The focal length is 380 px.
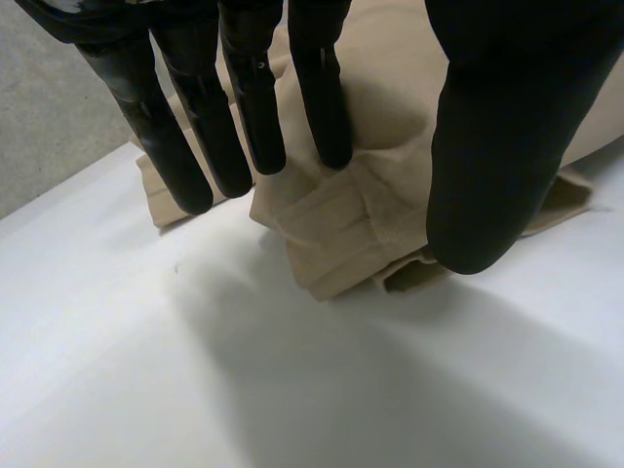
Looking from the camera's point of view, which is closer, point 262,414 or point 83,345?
point 262,414

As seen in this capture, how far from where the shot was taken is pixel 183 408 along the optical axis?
13.6 centimetres

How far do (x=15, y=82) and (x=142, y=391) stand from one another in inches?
24.09

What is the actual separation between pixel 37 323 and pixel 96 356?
8.5 cm

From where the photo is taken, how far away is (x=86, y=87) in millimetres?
600

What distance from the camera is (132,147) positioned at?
0.603 m

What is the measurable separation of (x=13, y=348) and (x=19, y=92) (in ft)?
1.647

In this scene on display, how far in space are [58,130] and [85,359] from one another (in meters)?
0.551

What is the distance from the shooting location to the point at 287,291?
167mm

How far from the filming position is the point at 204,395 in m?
0.137

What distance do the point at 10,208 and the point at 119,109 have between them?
8.94 inches

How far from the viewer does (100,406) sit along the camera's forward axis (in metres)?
0.153

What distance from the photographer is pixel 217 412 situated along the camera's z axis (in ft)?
0.425

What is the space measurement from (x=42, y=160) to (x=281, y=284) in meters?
0.604

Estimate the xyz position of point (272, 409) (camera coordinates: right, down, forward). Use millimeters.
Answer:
(-13, 57, 125)

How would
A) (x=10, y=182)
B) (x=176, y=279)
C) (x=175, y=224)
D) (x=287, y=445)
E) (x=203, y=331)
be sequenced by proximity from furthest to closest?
(x=10, y=182), (x=175, y=224), (x=176, y=279), (x=203, y=331), (x=287, y=445)

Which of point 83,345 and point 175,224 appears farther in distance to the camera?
point 175,224

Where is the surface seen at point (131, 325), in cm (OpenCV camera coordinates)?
(-9.1, 4.4, 19.0)

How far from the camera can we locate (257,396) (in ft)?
0.429

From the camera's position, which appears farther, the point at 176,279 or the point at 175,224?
the point at 175,224

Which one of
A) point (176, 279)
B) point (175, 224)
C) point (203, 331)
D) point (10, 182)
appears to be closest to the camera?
point (203, 331)

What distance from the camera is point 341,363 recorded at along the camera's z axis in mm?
131

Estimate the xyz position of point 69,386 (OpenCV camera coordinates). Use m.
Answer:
(-0.110, 0.068, 0.171)
